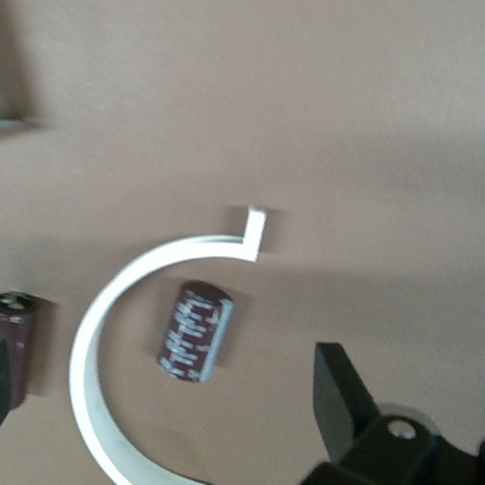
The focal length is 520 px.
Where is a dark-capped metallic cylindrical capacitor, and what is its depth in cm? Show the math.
Position in the image: (203, 305)
Opposite edges: (179, 378), (210, 285)
Span in pixels = sqrt((210 - 179)^2 + (378 - 285)^2) = 98 px
True span ≈ 5.1 cm
Depth = focal length * true span / span in pixels = 520 * 5.1 / 98 = 27.1 cm
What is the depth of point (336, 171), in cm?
28.0
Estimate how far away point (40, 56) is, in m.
0.29
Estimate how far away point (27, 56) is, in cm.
29.4
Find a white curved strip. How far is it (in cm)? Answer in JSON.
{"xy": [119, 458], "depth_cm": 29.5}
